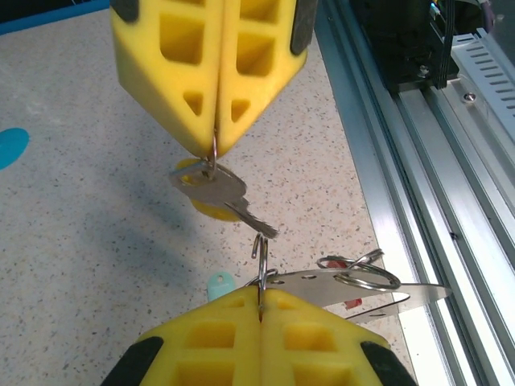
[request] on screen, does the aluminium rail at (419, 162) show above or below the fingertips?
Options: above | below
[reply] above
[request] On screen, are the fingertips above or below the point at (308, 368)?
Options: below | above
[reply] above
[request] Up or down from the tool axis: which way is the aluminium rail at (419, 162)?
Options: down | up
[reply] down
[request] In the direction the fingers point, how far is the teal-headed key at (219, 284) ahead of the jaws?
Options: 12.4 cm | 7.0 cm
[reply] 12.4 cm
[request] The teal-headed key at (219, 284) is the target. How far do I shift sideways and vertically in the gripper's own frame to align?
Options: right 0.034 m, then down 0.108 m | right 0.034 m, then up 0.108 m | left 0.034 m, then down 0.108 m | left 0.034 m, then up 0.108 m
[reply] left 0.034 m, then down 0.108 m
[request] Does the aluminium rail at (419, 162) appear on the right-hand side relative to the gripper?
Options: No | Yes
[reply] Yes
